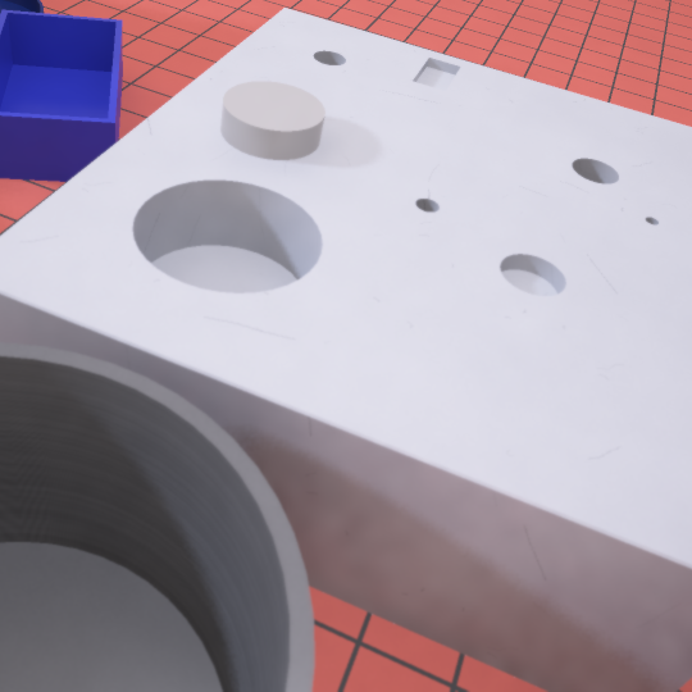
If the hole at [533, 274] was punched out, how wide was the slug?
roughly 0.018 metres
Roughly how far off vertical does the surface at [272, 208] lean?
roughly 0°
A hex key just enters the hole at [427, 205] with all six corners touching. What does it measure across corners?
roughly 0.007 metres
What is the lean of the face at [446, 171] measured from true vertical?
roughly 90°
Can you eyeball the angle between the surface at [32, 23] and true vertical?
roughly 0°
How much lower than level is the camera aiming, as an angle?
roughly 42°
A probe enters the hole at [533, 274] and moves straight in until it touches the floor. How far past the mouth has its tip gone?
roughly 0.005 metres
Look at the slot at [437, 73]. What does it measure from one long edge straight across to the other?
roughly 0.013 metres
